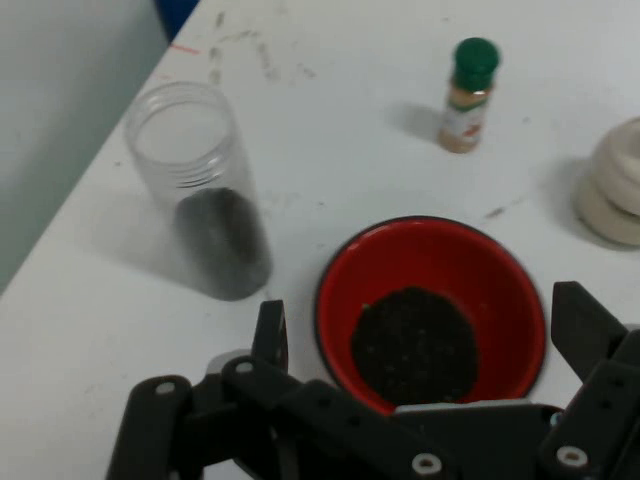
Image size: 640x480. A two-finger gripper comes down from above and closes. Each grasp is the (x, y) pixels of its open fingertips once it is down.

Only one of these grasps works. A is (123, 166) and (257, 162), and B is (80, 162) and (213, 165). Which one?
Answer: A

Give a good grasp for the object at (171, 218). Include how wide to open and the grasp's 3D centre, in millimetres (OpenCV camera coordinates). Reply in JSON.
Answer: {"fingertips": [[123, 179], [256, 135]], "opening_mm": 82, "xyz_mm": [-77, -49, 361]}

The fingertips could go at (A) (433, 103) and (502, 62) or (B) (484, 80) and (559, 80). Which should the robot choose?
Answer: A

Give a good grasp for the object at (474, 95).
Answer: [[434, 76], [506, 90]]

